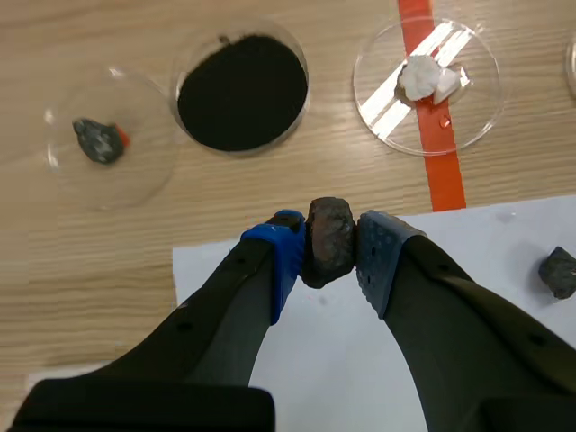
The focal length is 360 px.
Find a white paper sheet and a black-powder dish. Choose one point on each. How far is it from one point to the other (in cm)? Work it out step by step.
White paper sheet: at (330, 364), depth ≈ 21.1 cm
Black-powder dish: at (243, 96), depth ≈ 22.4 cm
Offset in the image plane ≈ 17.3 cm
Depth offset = 22.4 − 21.1 = 1.3 cm
Distance = √(offset in the image plane² + depth offset²) = √(17.3² + 1.3²) = 17.3 cm
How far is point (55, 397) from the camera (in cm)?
5.1
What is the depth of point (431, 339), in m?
0.097
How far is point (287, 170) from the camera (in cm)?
22.3
